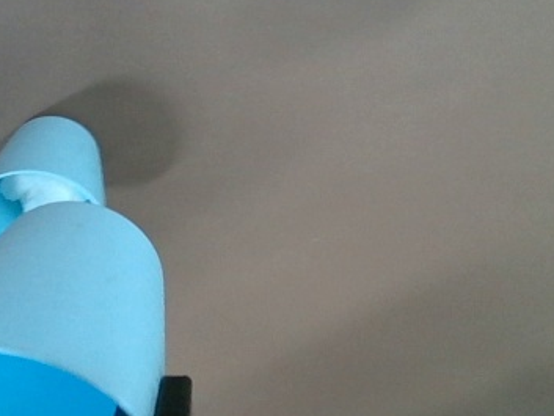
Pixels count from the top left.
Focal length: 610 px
**What distance separates the held cup at pixel (x=29, y=346) from the camera?
Options: 129 mm | 280 mm**
129 mm

**how much behind the spot at (x=126, y=3) is the spot at (x=371, y=77)
Options: 102 mm | 54 mm**
54 mm

**Estimate how far from the lens the standing cup at pixel (x=29, y=189) is.
Options: 192 mm | 331 mm**
331 mm

**Estimate how far from the lens the spot at (x=339, y=255) is.
Options: 216 mm | 464 mm | 100 mm | 47 mm**
464 mm

**Give the 3D distance separating the held cup at pixel (x=29, y=346) and the standing cup at pixel (x=29, y=189).
Options: 147 mm | 97 mm | 224 mm | 64 mm**
224 mm

**Find the real distance, not the image one, between the spot at (x=306, y=251) and the spot at (x=124, y=322).
Options: 603 mm | 307 mm**
307 mm

**what is distance of the spot at (x=266, y=368) to the camera
Options: 872 mm | 2381 mm | 1441 mm | 528 mm**
528 mm

**Distance from camera: which is greater, the spot at (x=124, y=322) or the spot at (x=499, y=297)?
Options: the spot at (x=499, y=297) | the spot at (x=124, y=322)**
the spot at (x=499, y=297)

